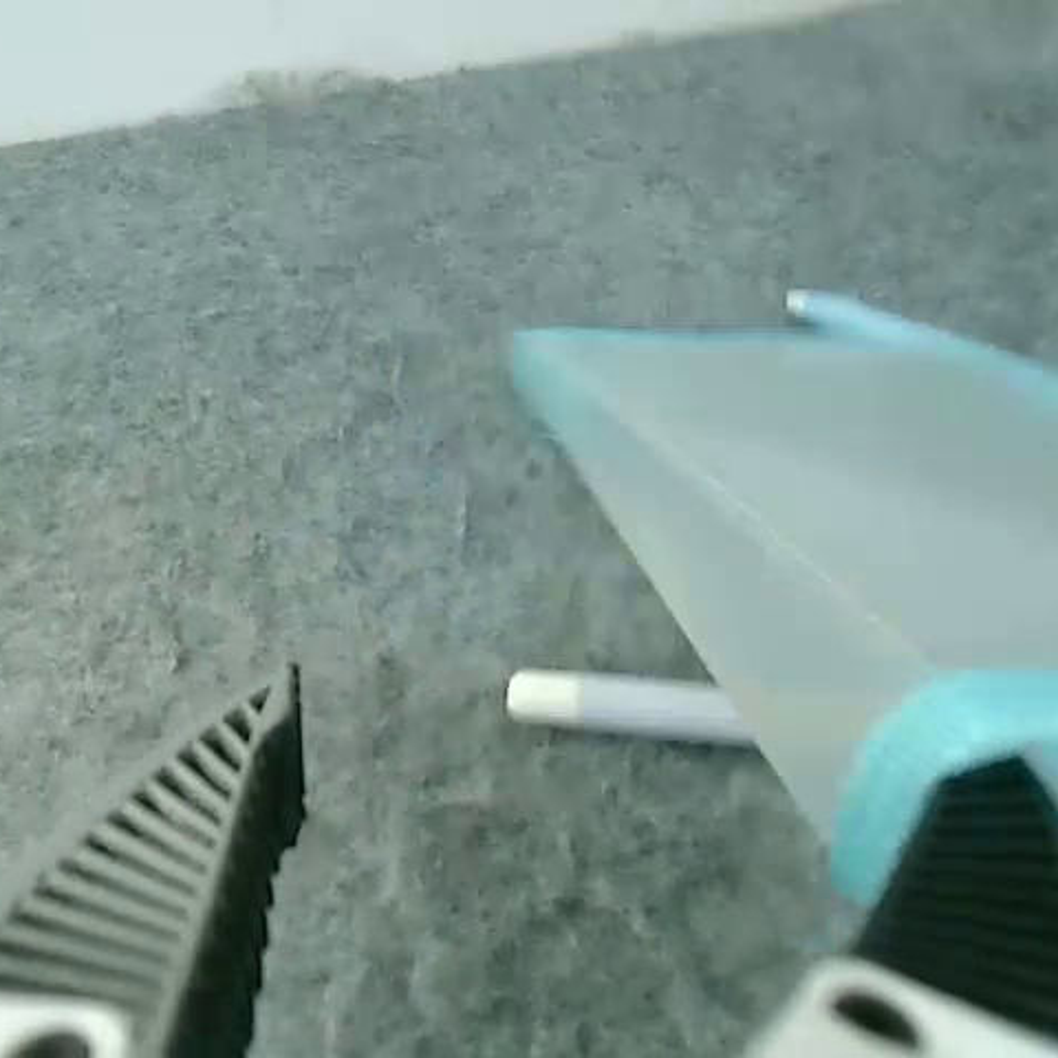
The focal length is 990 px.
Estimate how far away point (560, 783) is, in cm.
21.3
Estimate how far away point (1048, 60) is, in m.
0.328
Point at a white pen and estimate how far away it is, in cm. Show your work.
Location: (620, 706)
Edges: (629, 734), (634, 677)
Apparent size = √((634 − 629)² + (734 − 677)²) = 57 px
True size ≈ 1.2 cm
Depth = focal length × true size ÷ apparent size = 990 × 1.2 ÷ 57 = 20.8 cm
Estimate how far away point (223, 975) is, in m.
0.091
